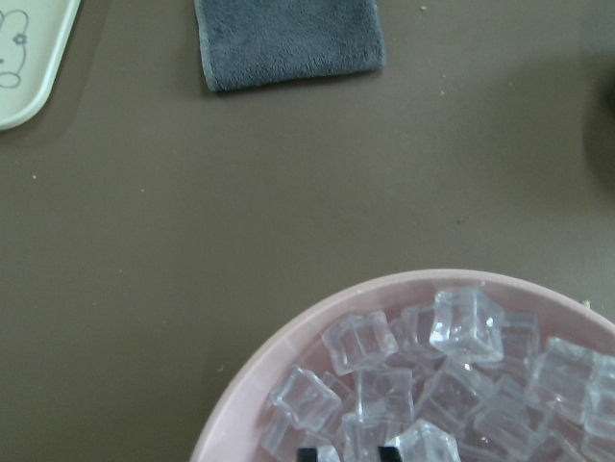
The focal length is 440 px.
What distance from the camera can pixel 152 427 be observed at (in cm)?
25.3

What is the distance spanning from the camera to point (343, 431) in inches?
7.87

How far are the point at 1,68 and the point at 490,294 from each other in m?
0.352

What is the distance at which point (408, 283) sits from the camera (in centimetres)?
17.6

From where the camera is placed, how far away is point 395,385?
198 millimetres

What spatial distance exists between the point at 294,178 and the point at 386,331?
128 millimetres

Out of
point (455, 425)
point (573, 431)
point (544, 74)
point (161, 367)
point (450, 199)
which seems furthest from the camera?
point (544, 74)

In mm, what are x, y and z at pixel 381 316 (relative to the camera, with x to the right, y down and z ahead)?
(32, 38, 196)

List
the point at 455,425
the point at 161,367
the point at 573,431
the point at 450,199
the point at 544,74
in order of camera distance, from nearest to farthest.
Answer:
the point at 573,431
the point at 455,425
the point at 161,367
the point at 450,199
the point at 544,74

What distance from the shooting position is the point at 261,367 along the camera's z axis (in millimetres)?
174

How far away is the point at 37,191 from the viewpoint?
0.293 m

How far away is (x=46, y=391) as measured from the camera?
0.854 feet

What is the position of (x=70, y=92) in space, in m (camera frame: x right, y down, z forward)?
(-0.167, -0.096, 0.311)

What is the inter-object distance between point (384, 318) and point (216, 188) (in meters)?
0.147

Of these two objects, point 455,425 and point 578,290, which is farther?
point 578,290

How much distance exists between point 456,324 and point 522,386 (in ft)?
0.123

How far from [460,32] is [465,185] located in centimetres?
11.5

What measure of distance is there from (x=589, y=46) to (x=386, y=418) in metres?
0.287

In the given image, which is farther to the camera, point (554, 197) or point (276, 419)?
point (554, 197)

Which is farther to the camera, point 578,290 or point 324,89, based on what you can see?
point 324,89

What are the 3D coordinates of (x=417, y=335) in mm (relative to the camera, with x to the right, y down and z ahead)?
(47, 46, 193)

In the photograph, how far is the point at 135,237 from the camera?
283 mm

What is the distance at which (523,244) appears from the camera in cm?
27.3
